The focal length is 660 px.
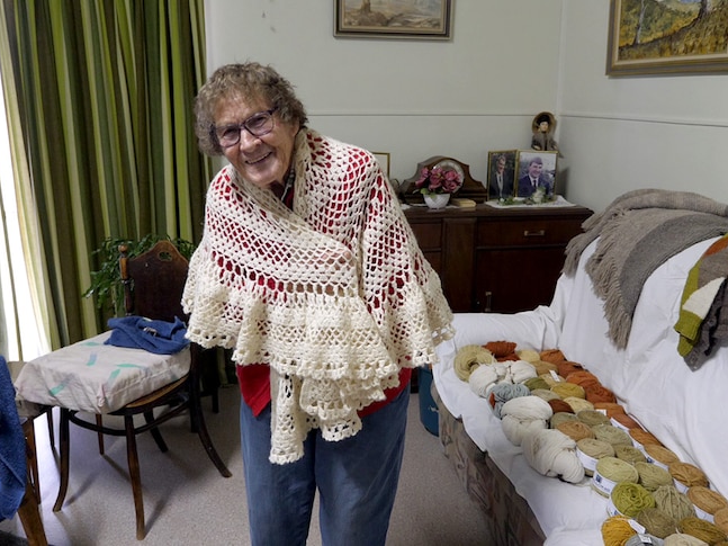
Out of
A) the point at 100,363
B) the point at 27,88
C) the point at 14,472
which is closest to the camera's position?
the point at 14,472

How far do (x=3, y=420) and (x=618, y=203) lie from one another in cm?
208

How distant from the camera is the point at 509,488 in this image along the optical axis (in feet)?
6.15

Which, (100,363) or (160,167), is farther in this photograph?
(160,167)

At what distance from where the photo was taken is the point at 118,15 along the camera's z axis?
2756mm

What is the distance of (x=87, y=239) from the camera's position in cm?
291

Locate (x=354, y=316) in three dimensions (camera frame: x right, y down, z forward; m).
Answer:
(-0.02, 0.08, 1.21)

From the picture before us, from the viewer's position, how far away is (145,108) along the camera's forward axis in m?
2.89

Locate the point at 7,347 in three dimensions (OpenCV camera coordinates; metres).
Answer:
(-1.58, 0.33, 2.96)

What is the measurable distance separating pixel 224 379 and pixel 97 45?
1.58m

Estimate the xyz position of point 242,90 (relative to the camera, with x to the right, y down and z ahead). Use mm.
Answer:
(-219, -329, 1200)

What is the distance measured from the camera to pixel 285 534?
1.45 meters

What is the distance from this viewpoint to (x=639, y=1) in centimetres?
261

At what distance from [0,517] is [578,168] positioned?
9.07 ft

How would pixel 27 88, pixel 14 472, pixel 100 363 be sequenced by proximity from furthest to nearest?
pixel 27 88 > pixel 100 363 > pixel 14 472

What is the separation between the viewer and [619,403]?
6.98ft

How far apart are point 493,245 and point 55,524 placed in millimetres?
2016

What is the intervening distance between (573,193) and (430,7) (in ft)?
3.70

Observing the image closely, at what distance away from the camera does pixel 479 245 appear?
9.77ft

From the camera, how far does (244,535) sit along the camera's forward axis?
6.94 ft

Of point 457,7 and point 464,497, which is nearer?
point 464,497

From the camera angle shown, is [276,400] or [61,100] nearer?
[276,400]

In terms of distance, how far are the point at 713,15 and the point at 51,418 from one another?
2727 millimetres
